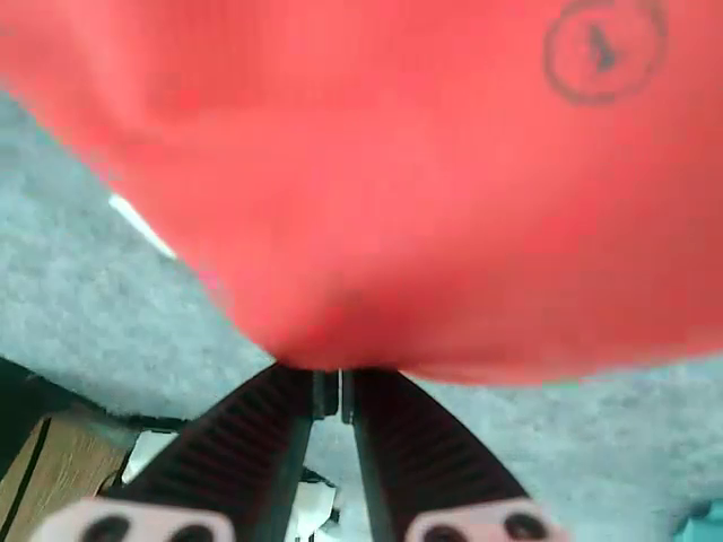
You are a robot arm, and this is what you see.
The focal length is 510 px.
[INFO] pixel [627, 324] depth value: 0.121 metres
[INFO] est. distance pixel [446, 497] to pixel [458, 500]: 0.002 metres
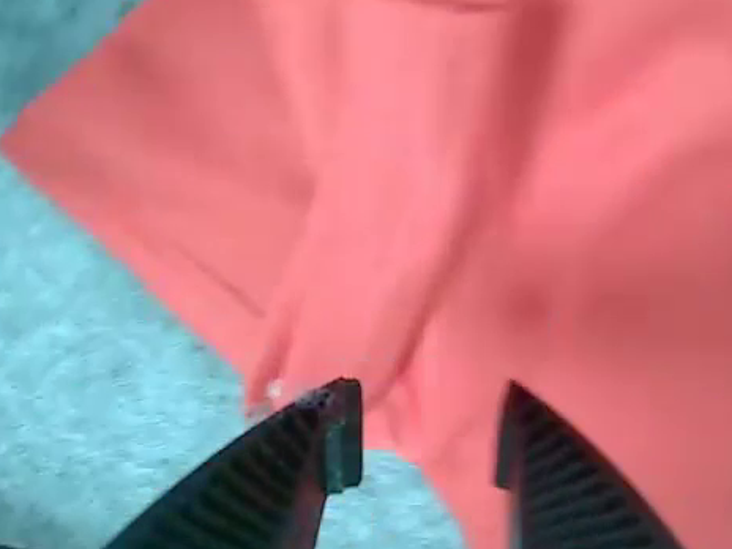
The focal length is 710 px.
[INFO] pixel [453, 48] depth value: 0.142 metres
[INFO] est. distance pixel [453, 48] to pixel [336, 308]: 0.069 metres
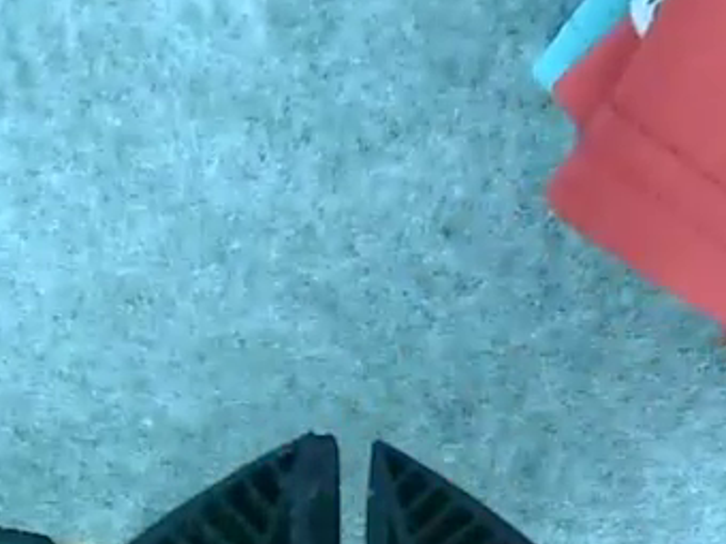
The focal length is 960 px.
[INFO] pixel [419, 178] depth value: 0.185 metres
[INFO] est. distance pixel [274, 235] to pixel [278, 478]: 0.081 metres
